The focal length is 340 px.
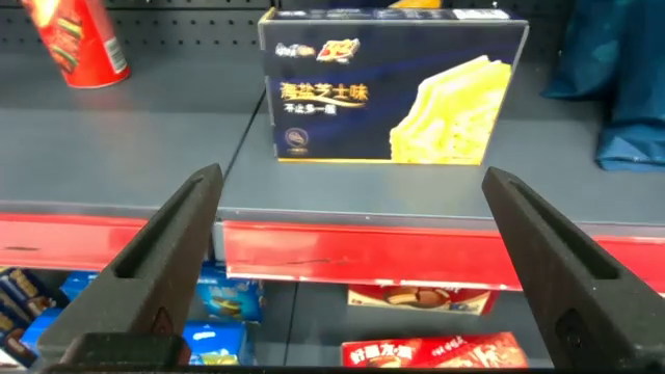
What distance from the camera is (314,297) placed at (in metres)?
0.620

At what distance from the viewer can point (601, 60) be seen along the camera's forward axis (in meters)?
0.310

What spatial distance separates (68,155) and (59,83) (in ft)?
0.549

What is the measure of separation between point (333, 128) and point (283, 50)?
62mm

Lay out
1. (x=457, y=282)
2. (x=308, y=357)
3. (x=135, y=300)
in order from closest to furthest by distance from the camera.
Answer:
(x=135, y=300) → (x=457, y=282) → (x=308, y=357)

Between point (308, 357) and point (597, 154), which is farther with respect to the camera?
point (308, 357)

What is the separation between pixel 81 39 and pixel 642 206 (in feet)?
1.657

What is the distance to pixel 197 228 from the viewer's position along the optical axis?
0.098m

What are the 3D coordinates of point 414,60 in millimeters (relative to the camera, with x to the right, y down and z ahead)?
(51, -77, 210)

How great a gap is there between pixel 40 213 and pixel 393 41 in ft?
0.870

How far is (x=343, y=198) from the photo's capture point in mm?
230

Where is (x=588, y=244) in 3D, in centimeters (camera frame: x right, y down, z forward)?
(6.4, 1.5, 8.4)

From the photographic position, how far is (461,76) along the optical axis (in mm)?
214

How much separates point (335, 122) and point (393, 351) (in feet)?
1.127

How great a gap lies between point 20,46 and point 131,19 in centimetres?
16.1

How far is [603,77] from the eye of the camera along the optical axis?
12.27 inches

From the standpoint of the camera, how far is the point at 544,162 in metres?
0.259

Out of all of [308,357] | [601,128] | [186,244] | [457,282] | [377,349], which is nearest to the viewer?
[186,244]

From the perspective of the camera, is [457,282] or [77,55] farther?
[77,55]

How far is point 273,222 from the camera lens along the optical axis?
8.74 inches

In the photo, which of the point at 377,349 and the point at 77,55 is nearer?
the point at 77,55

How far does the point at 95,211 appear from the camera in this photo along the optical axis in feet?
0.764

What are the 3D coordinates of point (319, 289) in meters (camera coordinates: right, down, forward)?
(-0.023, 0.194, 0.632)
